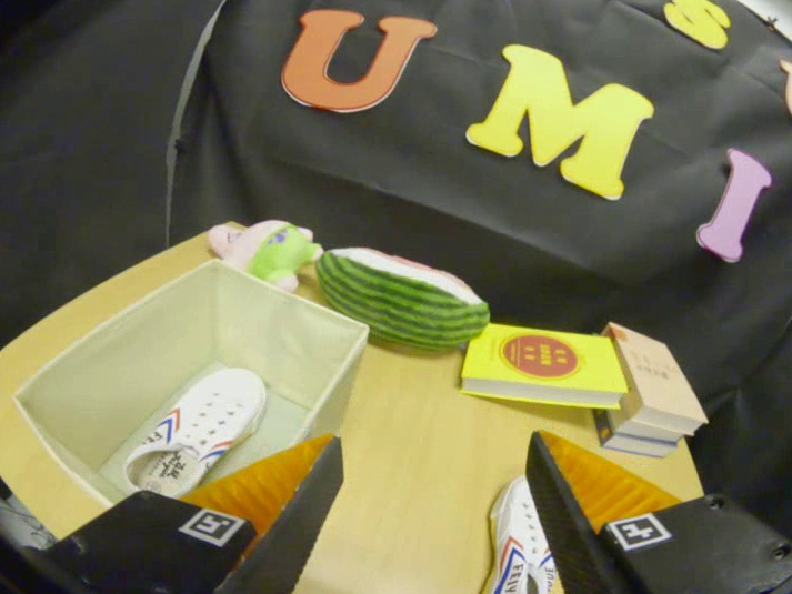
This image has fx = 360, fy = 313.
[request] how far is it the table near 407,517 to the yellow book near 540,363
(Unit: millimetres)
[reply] 339 mm
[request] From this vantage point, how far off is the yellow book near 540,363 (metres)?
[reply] 0.543 m
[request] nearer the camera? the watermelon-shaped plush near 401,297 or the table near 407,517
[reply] the table
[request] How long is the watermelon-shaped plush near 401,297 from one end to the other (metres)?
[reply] 0.288 m
